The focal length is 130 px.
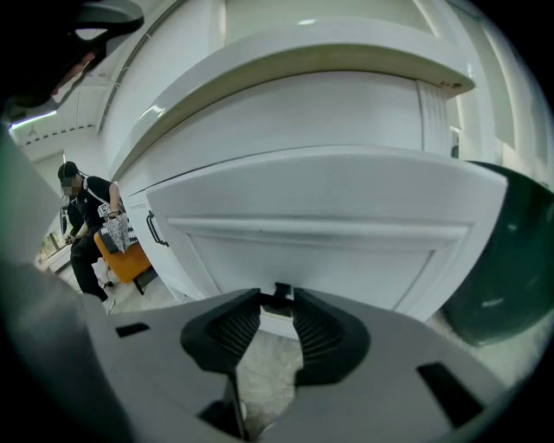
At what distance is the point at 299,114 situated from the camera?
0.368 ft

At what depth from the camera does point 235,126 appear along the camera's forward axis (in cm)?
13.5

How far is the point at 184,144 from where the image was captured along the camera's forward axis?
16.5cm

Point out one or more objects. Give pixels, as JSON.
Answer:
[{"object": "small black drawer handle", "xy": [281, 292]}]

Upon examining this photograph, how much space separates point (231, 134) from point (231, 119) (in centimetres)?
1.9

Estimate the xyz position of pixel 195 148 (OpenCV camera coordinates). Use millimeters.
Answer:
(-127, -115, 164)

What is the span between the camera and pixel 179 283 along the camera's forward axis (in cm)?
45.2

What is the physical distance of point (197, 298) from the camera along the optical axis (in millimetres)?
459

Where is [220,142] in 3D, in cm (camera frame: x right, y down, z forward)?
(-7.8, -10.9, 14.9)

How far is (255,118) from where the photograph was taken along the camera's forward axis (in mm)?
125

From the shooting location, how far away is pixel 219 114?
0.131 m

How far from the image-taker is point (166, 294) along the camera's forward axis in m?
0.643

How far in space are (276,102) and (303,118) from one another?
35 millimetres

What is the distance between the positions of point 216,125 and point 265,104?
0.071 metres

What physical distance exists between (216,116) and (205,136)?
1.30 inches
